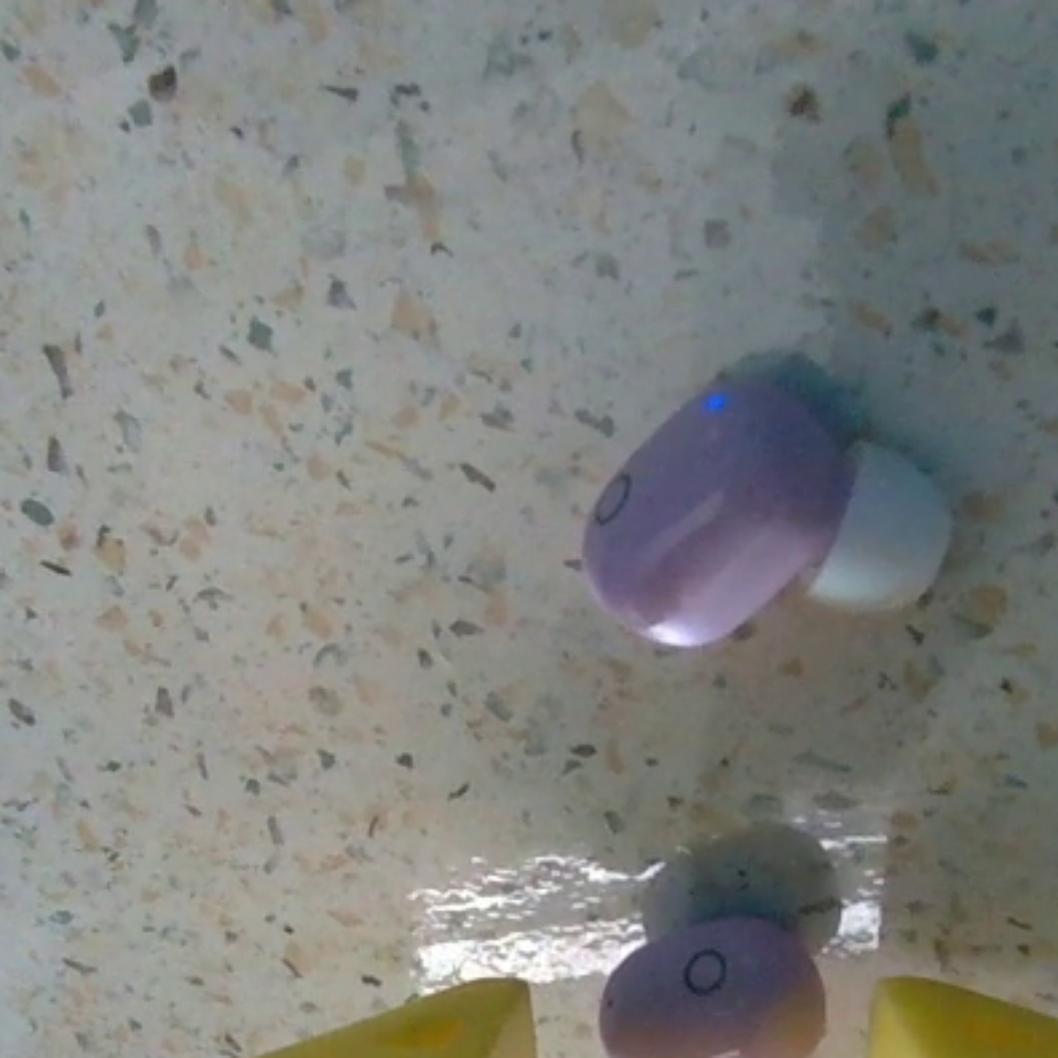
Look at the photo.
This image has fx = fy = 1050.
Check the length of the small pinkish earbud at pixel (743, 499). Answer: I make the small pinkish earbud at pixel (743, 499) about 0.025 m.
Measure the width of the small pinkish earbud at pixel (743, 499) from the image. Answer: Probably around 0.015 m.
